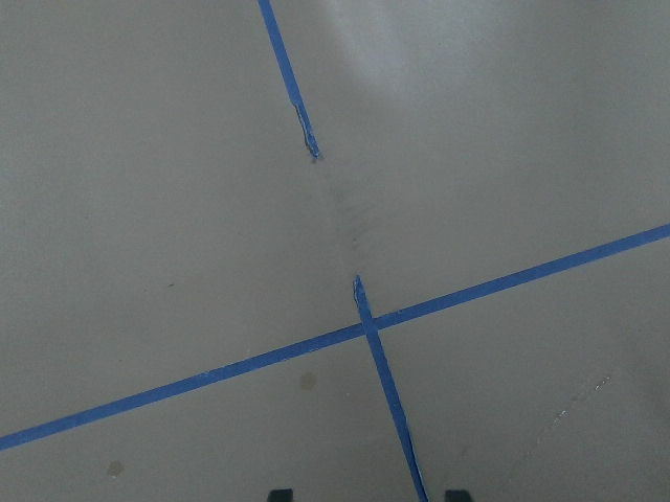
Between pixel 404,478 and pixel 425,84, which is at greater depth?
pixel 425,84
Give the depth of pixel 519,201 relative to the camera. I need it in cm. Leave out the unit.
40.2
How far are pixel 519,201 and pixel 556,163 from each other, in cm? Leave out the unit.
4.6
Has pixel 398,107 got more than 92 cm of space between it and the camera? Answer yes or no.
No
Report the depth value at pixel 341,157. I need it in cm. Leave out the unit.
41.1
